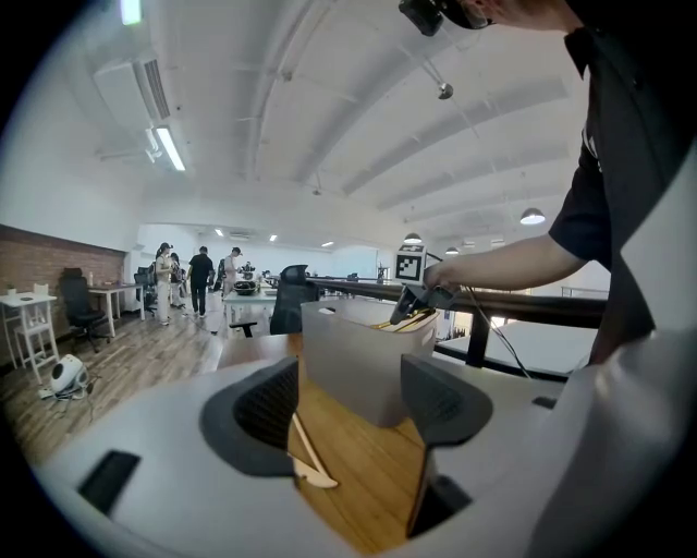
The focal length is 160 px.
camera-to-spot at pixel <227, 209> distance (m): 3.16
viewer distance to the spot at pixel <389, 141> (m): 2.67
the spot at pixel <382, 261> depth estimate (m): 5.48
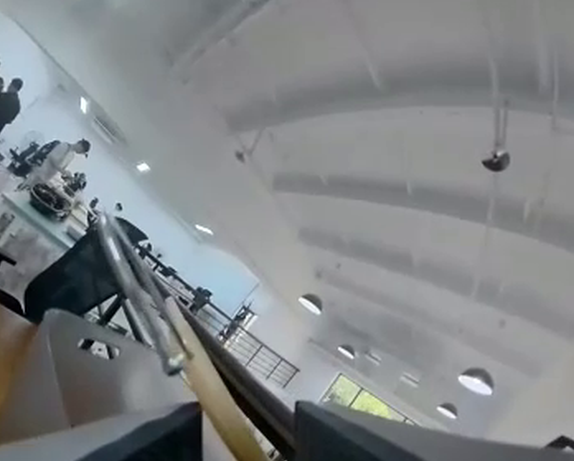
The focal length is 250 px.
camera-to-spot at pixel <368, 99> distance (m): 2.59
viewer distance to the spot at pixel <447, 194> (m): 3.02
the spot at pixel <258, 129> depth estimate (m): 3.87
